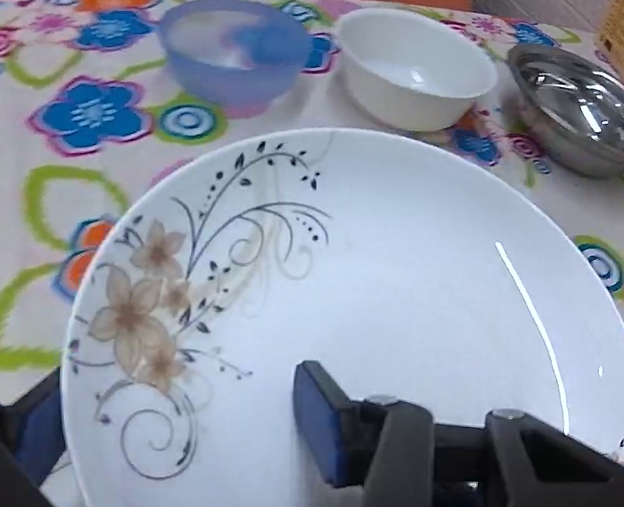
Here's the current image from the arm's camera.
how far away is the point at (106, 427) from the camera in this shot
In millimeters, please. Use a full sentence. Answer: The estimated depth of the point at (106, 427) from the camera is 128 millimeters.
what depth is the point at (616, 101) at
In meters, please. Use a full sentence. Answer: The distance between the lens and the point at (616, 101) is 0.425 meters.
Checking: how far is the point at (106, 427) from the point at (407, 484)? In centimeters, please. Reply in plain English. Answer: Straight-line distance, the point at (106, 427) to the point at (407, 484): 8.0 centimeters.
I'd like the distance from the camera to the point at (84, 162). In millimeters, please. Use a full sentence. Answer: The z-distance from the camera to the point at (84, 162) is 307 millimeters.
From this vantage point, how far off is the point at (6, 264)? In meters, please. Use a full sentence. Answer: The z-distance from the camera to the point at (6, 264) is 0.251 meters.
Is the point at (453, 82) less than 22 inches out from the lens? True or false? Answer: true
